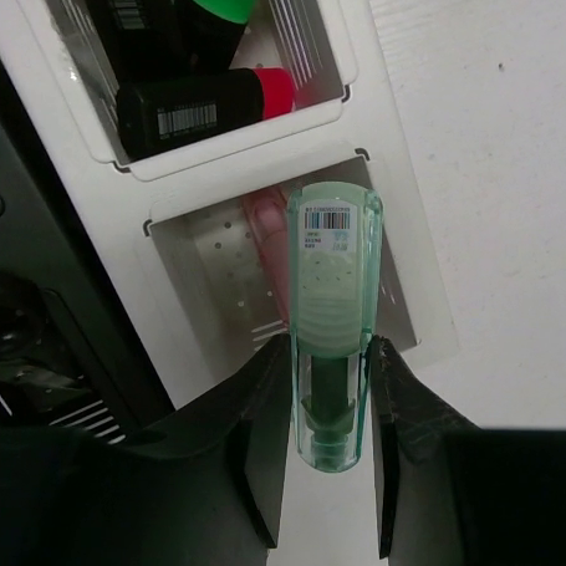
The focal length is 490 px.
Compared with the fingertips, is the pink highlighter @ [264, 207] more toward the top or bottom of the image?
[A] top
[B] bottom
[A]
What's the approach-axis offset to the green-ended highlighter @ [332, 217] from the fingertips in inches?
0.7 in
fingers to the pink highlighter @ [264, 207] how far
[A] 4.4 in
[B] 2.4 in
[A]
